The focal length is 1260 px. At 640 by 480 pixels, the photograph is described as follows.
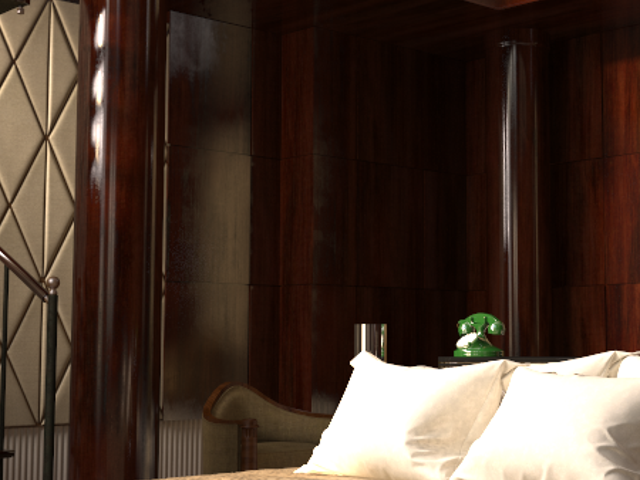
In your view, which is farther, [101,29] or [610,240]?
[610,240]

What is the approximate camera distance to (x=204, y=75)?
5.83 metres

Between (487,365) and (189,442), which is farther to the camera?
(189,442)

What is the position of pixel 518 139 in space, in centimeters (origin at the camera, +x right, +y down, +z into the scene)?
(94, -47, 589)

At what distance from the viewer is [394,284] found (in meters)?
6.20

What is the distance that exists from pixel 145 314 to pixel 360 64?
218 centimetres

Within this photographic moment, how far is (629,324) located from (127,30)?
271 cm

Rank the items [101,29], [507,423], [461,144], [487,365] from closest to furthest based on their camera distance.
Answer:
1. [507,423]
2. [487,365]
3. [101,29]
4. [461,144]

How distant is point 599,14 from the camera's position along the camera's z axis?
5.66 meters

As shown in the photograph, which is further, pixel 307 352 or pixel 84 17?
pixel 307 352

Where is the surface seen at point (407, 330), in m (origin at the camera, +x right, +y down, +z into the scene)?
(0.44, 0.45, 6.24)

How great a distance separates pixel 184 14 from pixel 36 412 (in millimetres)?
1886

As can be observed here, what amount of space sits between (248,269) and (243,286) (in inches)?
3.2

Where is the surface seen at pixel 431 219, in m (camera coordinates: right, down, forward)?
(0.57, -0.11, 6.40)

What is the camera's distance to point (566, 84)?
241 inches

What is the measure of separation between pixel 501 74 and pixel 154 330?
91.9 inches

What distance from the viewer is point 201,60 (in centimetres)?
582

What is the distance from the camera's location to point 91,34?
4.50 metres

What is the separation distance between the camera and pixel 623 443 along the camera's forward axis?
239cm

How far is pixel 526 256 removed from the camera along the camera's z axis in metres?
5.84

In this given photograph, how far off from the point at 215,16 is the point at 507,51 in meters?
1.38

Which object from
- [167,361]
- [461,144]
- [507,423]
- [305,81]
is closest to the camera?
[507,423]

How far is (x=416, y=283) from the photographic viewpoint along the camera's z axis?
630 centimetres
